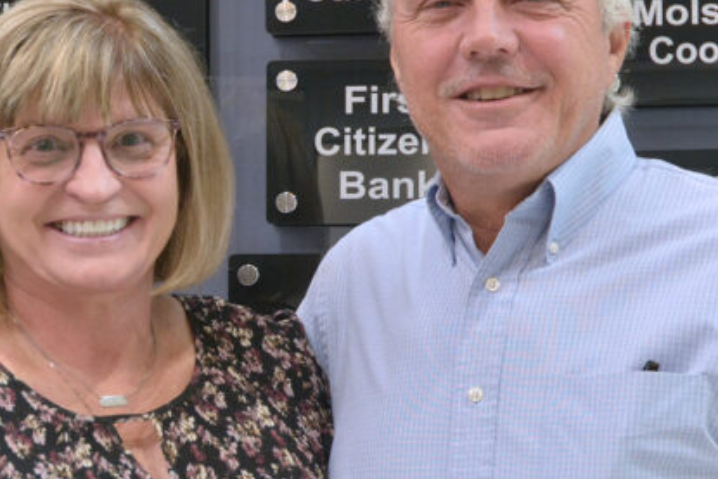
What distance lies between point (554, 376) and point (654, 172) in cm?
21

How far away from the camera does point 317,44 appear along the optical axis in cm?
170

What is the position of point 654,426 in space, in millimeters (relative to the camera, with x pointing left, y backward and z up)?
(-235, -1259, -150)

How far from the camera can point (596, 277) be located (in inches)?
51.9

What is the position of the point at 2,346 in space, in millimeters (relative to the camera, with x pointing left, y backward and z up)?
(310, -1306, -93)

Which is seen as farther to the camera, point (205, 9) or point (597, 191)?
point (205, 9)

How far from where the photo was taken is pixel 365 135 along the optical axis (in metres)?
1.68

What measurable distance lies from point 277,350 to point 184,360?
101mm

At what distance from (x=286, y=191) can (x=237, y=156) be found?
0.23 feet

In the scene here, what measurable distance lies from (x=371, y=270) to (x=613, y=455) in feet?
1.07

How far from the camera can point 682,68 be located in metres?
1.67

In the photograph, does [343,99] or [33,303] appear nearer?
[33,303]

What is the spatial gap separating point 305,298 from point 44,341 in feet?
1.09

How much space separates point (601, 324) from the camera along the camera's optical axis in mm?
1301

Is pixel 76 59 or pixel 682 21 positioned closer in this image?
pixel 76 59

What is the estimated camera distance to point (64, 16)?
131cm

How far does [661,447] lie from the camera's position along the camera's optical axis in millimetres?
1260

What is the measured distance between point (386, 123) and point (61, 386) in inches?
21.0

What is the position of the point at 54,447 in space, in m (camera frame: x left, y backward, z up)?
(0.25, -1.24, -0.17)

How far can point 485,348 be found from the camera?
4.32 ft

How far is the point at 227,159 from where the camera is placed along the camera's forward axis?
1448 mm
